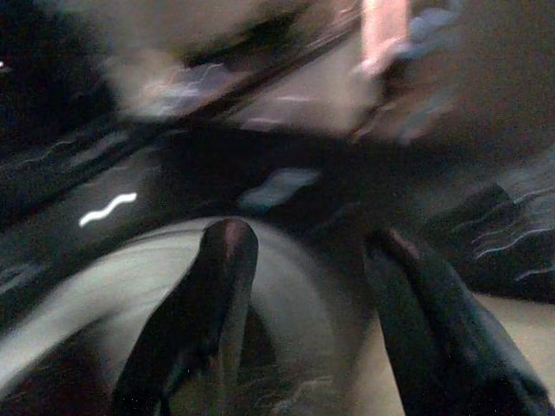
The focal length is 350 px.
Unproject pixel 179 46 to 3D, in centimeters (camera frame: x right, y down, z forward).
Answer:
(-25.4, -41.3, 88.0)

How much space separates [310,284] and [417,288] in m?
0.257

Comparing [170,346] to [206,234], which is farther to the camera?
[206,234]

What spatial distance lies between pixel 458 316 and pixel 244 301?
4.8 cm

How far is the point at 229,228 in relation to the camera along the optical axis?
0.310ft

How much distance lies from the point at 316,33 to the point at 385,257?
871 mm

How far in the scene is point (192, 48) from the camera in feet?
2.860

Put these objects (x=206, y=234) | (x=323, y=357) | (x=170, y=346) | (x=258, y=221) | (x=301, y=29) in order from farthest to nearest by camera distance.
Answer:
1. (x=301, y=29)
2. (x=258, y=221)
3. (x=323, y=357)
4. (x=206, y=234)
5. (x=170, y=346)

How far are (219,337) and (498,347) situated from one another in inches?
1.91

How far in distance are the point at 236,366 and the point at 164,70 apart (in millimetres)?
935

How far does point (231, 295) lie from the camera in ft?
0.236

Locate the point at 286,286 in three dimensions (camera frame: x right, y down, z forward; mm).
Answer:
(6, 73, 341)

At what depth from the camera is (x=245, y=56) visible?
881 millimetres

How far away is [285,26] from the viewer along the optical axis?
0.859 metres

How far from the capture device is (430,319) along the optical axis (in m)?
0.066

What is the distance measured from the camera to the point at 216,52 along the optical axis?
2.872 ft

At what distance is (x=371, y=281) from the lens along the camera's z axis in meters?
0.100

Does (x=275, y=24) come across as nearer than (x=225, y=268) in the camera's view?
No

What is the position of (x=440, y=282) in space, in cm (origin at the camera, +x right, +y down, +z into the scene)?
(3.2, 1.4, 7.1)

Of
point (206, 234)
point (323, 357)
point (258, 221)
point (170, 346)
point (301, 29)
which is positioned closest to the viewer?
point (170, 346)

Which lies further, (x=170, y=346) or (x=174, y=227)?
(x=174, y=227)

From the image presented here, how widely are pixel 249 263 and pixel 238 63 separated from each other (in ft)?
2.890

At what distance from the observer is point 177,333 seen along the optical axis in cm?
6.3
